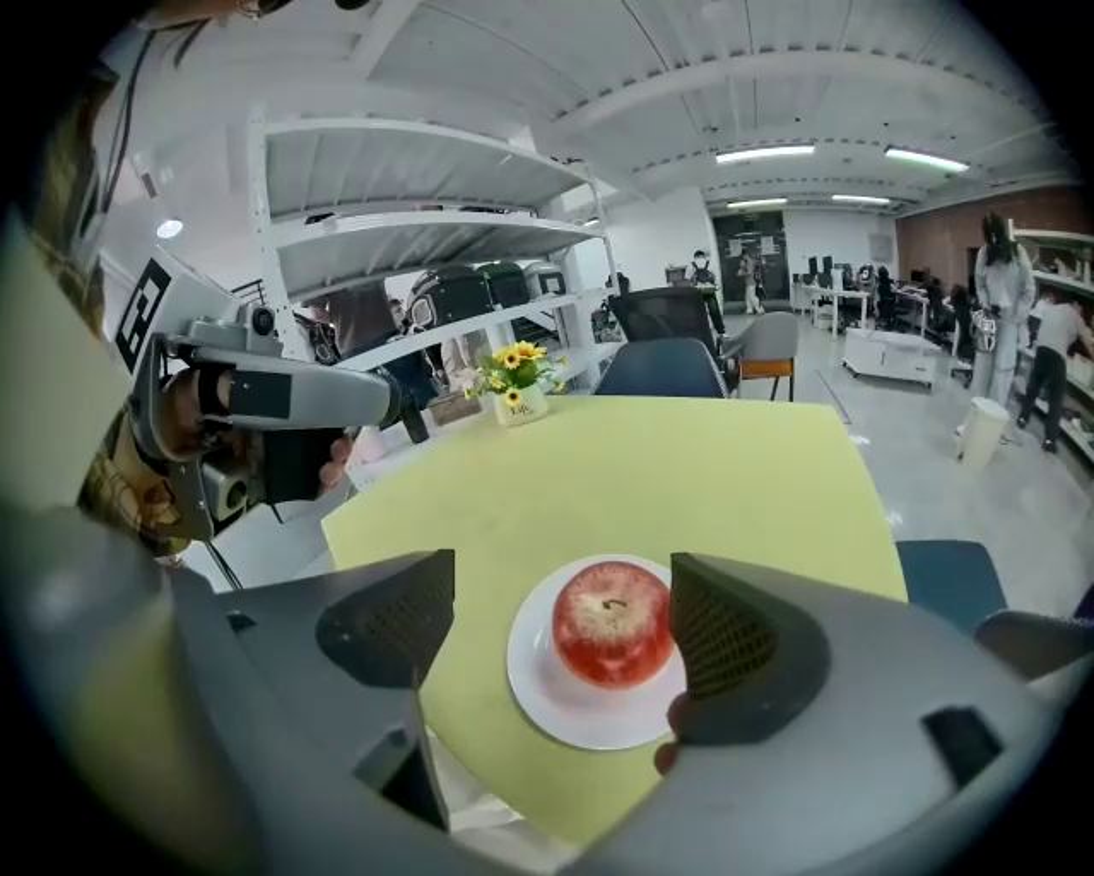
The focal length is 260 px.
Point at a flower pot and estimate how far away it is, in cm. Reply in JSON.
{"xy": [530, 409], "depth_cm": 56.6}
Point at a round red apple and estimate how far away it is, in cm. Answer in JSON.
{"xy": [609, 625], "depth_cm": 11.8}
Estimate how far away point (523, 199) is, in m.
1.590
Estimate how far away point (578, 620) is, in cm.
12.6
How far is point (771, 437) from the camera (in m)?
0.324
